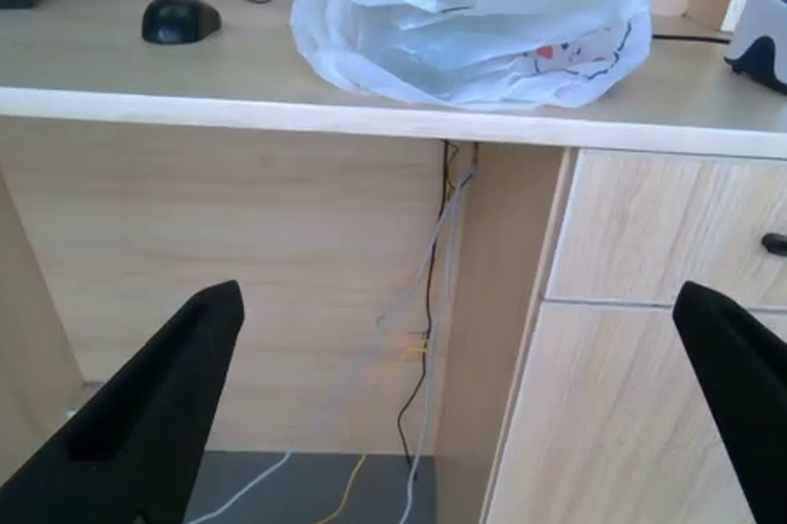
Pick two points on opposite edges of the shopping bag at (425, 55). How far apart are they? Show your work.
True size ≈ 23.9 cm
Opposite edges: (301, 55), (647, 55)
Size in the image = 647 − 301 = 346 px
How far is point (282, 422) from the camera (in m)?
1.166
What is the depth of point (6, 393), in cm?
86.4
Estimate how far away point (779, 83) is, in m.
0.441
